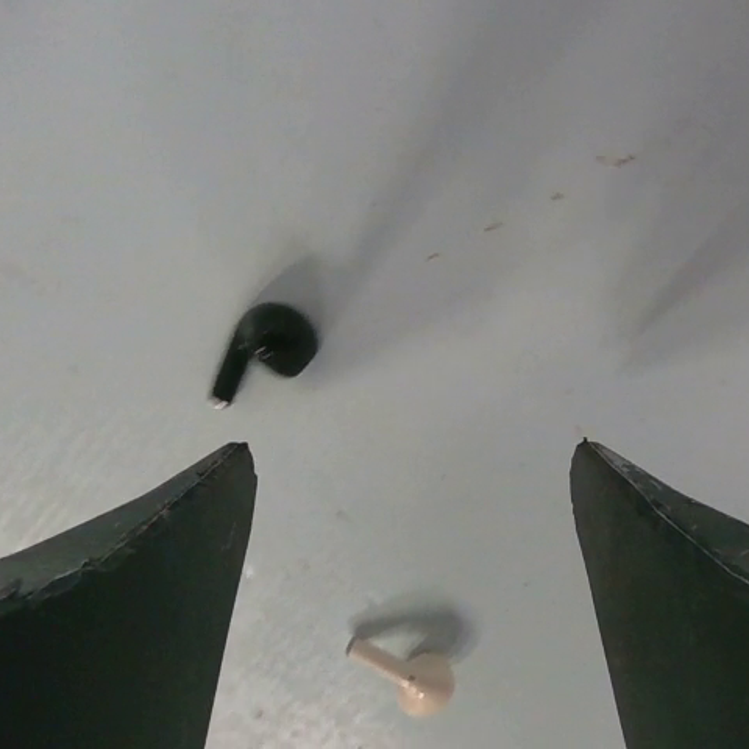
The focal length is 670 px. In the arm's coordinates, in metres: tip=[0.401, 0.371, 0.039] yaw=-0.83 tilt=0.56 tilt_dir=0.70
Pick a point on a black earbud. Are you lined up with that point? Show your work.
Black earbud: pixel (273, 339)
Going straight down, the gripper lands at: (410, 420)
Error right in the image ≈ -0.032 m
Error up in the image ≈ 0.023 m
Image right, in the arm's axes = (cos(yaw), sin(yaw)) = (cos(-0.83), sin(-0.83)) = (0.675, -0.738)
Image up, in the arm's axes = (-sin(yaw), cos(yaw)) = (0.738, 0.675)
Move = error right * image right + error up * image up = -0.032 * (0.675, -0.738) + 0.023 * (0.738, 0.675) = (-0.005, 0.039) m
New position = tip + move = (0.401, 0.371) + (-0.005, 0.039) = (0.396, 0.410) m
Length of the move = sqrt((-0.005)^2 + 0.039^2) = 0.039 m
Lined up (within 0.02 m)? 0.039 >= 0.02, so no
